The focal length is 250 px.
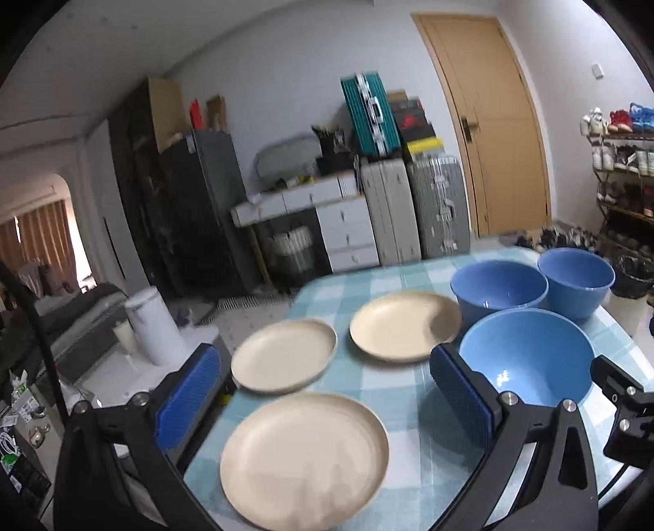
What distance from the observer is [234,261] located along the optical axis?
187.9 centimetres

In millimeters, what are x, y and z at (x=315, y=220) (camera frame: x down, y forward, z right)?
(-411, 2021, -79)

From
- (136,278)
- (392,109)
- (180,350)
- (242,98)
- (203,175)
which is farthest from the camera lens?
(136,278)

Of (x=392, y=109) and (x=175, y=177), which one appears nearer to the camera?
(x=392, y=109)

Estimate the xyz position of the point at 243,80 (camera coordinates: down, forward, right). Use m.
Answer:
(-1.777, 1.749, -0.759)

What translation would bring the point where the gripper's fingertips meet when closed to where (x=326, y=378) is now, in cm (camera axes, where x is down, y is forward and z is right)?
(13.0, 23.1, 0.3)

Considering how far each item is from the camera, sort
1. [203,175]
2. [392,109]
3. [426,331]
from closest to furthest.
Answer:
[426,331]
[392,109]
[203,175]

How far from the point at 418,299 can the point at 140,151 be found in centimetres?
258.8

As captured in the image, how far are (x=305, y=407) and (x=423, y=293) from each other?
315mm

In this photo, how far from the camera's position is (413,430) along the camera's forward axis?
237 millimetres

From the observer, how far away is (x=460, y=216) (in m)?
1.43

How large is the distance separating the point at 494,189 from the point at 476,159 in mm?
303

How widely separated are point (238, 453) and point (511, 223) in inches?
96.75

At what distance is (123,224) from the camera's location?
2.04m

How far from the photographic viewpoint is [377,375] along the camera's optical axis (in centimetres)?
34.1

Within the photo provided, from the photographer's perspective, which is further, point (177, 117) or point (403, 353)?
point (177, 117)

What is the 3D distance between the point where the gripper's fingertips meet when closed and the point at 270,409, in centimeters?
22.8

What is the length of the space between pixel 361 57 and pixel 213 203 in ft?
5.65

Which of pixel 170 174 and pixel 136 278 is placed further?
pixel 136 278

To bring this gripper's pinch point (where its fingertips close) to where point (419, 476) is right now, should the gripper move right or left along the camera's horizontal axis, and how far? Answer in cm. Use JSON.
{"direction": "right", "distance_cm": 9.6}

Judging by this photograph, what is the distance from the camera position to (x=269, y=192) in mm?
1695

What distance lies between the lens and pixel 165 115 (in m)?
1.70

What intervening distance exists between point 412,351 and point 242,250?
6.066 feet

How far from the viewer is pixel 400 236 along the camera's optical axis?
1585 millimetres

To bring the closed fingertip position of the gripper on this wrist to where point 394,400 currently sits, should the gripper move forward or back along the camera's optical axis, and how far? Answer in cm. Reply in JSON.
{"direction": "forward", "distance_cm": 15.8}

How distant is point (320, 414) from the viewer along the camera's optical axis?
286 millimetres

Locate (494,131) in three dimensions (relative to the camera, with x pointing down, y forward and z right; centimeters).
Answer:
(-118.5, 151.9, 143.6)
